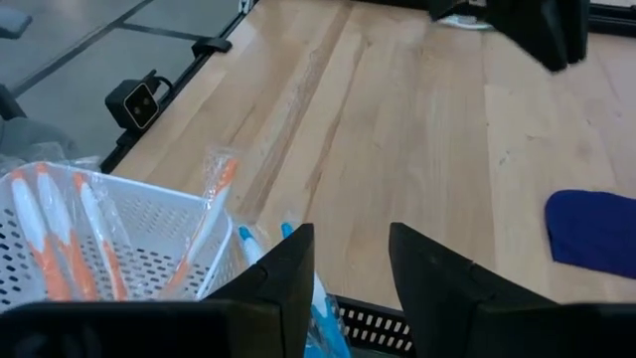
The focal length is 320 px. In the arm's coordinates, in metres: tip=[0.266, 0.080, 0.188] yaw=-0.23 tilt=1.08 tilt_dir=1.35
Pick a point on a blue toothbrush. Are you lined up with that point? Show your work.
Blue toothbrush: at (325, 319)
Going straight down, the gripper lands at: (338, 345)
Gap right in the picture ≈ -0.009 m
Gap up in the picture ≈ 0.014 m
Picture right, in the arm's axes = (cos(yaw), sin(yaw)) = (cos(-0.23), sin(-0.23)) = (0.974, -0.228)
Picture up, in the arm's axes = (-sin(yaw), cos(yaw)) = (0.228, 0.974)
Move = gap right × picture right + gap up × picture up = -0.009 × (0.974, -0.228) + 0.014 × (0.228, 0.974) = (-0.006, 0.016) m
New position = tip + move = (0.266, 0.080) + (-0.006, 0.016) = (0.260, 0.096) m
Distance to move = √((-0.006)² + 0.016²) = 0.017 m
Lined up (within 0.02 m)? 0.017 < 0.02, so yes
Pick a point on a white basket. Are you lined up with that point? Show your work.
White basket: at (160, 212)
Going straight down, the gripper lands at: (338, 345)
Gap right in the picture ≈ -0.143 m
Gap up in the picture ≈ 0.094 m
Picture right, in the arm's axes = (cos(yaw), sin(yaw)) = (cos(-0.23), sin(-0.23)) = (0.974, -0.228)
Picture up, in the arm's axes = (-sin(yaw), cos(yaw)) = (0.228, 0.974)
Move = gap right × picture right + gap up × picture up = -0.143 × (0.974, -0.228) + 0.094 × (0.228, 0.974) = (-0.118, 0.124) m
New position = tip + move = (0.266, 0.080) + (-0.118, 0.124) = (0.148, 0.204) m
Distance to move = √((-0.118)² + 0.124²) = 0.171 m
Lined up (within 0.02 m)? 0.171 ≥ 0.02, so no
